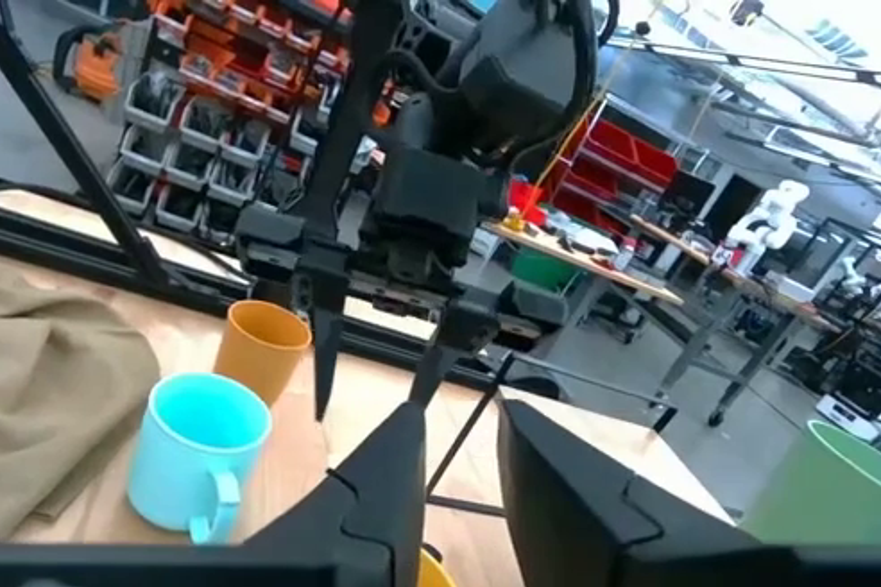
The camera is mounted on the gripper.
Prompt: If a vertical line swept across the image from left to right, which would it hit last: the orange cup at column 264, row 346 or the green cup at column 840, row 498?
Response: The green cup

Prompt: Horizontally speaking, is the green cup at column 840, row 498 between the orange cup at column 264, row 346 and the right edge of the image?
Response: Yes

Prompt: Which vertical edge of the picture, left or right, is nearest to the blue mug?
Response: Left

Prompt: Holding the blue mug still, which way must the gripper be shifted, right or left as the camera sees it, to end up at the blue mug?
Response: Left

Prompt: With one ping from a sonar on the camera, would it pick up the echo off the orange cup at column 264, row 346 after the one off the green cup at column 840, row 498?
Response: Yes

